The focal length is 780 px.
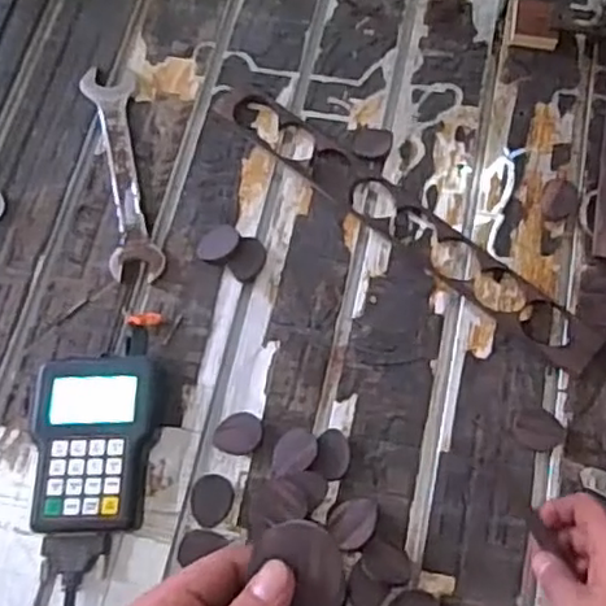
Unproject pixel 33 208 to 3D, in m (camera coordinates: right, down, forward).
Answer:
(-0.268, -0.097, 0.816)

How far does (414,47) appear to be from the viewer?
0.834 m

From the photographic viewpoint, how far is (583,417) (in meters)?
0.681

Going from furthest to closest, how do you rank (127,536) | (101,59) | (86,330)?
(101,59) > (86,330) > (127,536)

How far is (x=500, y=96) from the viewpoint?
2.622 ft

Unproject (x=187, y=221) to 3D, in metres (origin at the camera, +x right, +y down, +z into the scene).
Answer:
(-0.111, -0.083, 0.788)

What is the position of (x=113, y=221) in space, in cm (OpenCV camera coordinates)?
(-18.4, -8.3, 79.3)

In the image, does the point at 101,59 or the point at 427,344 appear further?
the point at 101,59

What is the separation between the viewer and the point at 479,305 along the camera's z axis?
724 millimetres

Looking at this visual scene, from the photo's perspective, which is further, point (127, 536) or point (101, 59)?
point (101, 59)

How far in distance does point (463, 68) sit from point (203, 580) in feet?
2.141

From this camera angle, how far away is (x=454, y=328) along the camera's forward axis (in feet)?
2.371

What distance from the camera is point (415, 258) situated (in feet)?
2.464

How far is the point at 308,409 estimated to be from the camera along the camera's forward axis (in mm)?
716

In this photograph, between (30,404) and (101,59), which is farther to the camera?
(101,59)

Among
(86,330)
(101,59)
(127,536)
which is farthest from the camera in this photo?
(101,59)

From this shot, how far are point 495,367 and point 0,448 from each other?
453 mm

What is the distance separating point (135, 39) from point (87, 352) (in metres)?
0.357

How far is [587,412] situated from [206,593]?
471 mm

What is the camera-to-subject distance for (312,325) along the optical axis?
740mm

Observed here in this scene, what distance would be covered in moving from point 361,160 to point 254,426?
0.289 m

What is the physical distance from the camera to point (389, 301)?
0.741m

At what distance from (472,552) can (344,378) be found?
18.8 cm
